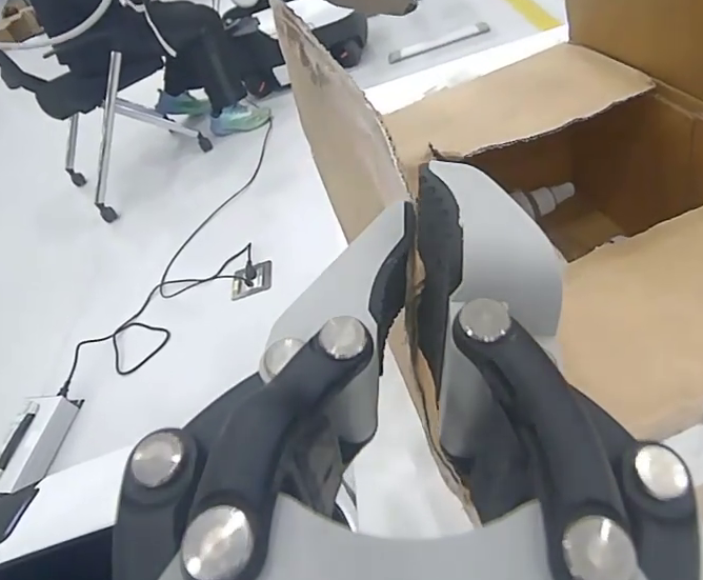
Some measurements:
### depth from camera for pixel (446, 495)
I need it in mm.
362 millimeters.

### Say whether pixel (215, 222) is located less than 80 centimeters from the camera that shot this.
No.

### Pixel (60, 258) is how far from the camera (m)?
1.931 meters.

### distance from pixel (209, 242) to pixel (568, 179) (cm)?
145.0 centimeters.

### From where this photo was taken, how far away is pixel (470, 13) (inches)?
90.5 inches.

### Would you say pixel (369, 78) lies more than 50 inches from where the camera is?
Yes.

